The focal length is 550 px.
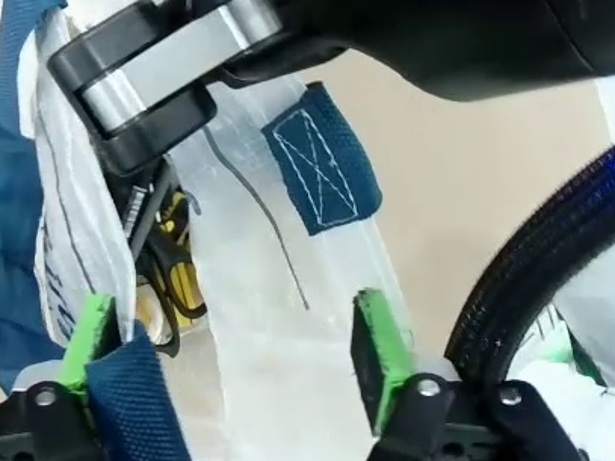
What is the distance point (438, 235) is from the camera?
514mm

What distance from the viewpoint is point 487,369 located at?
12.4 centimetres

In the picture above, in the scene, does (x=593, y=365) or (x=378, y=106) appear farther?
(x=593, y=365)

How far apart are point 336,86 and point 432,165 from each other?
12.2 cm

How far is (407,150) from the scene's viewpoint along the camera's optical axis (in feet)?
1.61

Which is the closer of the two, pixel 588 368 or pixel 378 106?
pixel 378 106

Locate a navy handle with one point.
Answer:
(141, 413)

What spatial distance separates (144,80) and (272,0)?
1.06 inches

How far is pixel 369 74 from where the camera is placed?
0.47 metres

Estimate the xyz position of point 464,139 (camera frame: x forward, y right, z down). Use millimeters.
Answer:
(522, 156, -87)

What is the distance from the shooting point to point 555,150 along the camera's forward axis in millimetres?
586

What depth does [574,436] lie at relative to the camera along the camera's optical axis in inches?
25.98

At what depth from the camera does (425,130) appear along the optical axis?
0.50 m

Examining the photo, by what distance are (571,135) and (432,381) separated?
58.7 cm

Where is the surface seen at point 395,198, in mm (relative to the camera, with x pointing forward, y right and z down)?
(489, 79, -28)

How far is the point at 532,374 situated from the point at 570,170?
343 mm

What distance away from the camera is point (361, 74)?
1.529ft

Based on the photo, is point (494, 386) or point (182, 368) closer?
point (494, 386)
